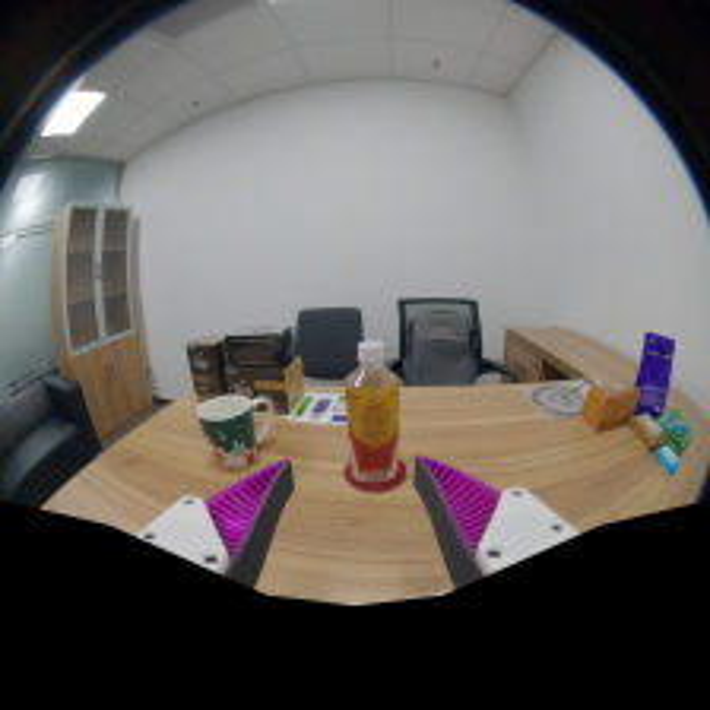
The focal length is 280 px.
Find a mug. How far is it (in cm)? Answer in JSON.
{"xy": [226, 423], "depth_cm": 33.4}
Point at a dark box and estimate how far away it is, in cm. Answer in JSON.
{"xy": [204, 356], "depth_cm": 53.8}
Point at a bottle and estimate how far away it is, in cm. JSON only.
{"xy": [372, 391], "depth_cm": 28.0}
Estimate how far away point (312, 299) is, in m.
1.652
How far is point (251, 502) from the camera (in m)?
0.098
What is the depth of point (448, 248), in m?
1.511
